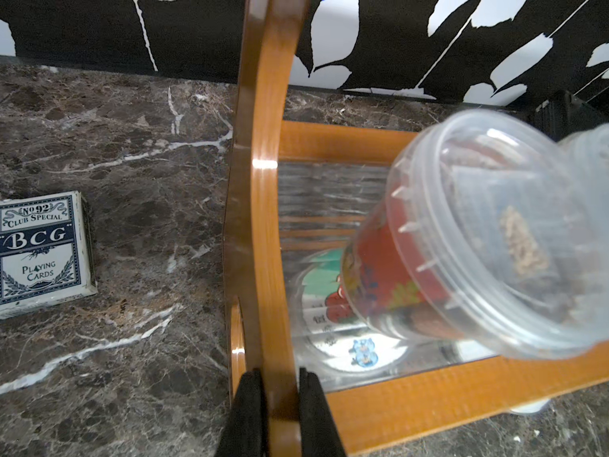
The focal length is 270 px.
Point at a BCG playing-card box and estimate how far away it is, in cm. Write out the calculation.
Position in the image: (39, 252)
Endpoints: (27, 198), (42, 306)
Apparent span = √((42 - 27)² + (306 - 198)²) = 109 px
Real span ≈ 9.1 cm
Distance = focal length · real span / apparent span = 270 · 9.1 / 109 = 22.5 cm
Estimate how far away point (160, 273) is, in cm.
25.4
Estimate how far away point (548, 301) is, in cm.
6.8
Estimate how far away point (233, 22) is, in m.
0.34
